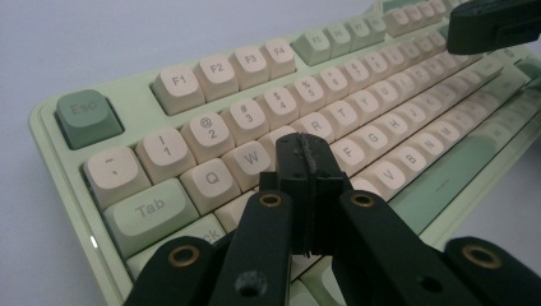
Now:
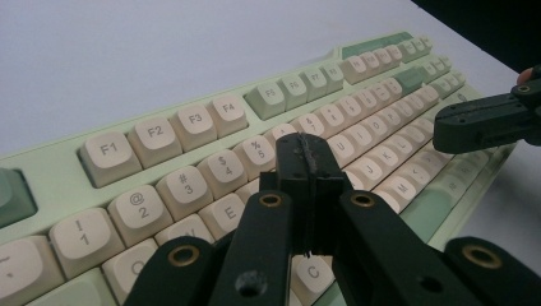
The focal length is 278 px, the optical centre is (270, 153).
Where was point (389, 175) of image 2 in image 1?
[432, 121]
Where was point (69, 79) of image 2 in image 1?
[127, 34]
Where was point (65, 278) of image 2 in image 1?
[152, 183]
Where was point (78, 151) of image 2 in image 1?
[151, 85]
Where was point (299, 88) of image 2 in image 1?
[343, 37]
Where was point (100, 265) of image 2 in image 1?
[178, 177]
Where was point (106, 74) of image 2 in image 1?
[158, 29]
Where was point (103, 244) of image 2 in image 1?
[182, 157]
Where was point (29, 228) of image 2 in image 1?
[120, 144]
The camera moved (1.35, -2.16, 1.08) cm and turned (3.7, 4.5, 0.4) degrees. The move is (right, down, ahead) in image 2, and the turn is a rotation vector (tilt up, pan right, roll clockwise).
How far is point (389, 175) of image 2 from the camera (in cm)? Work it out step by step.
Same point in image 1: (432, 121)
Lens distortion: small
Without the rotation = (432, 121) rotated by (-3.7, -4.5, -0.4) degrees = (403, 139)
Shift in y = 139 - 175 = -36 px
Pixels from centre = 139 - 153 = -14 px
Depth = (focal length * move down - pixels from centre * move ahead) / shift = (278 * (-2.16) - (-14) * 1.08) / (-36) = (-600.48 - (-15.12)) / (-36) = -585.36 / (-36) = 16.3 cm
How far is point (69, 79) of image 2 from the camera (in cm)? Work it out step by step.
Same point in image 1: (127, 34)
Lens distortion: small
Without the rotation = (127, 34) rotated by (-3.7, -4.5, -0.4) degrees = (102, 51)
Shift in x = 102 - 69 = 33 px
Pixels from centre = 102 - 270 = -168 px
Depth = (focal length * move right - pixels from centre * move ahead) / shift = (278 * 1.35 - (-168) * 1.08) / 33 = (375.3 - (-181.44)) / 33 = 556.74 / 33 = 16.9 cm
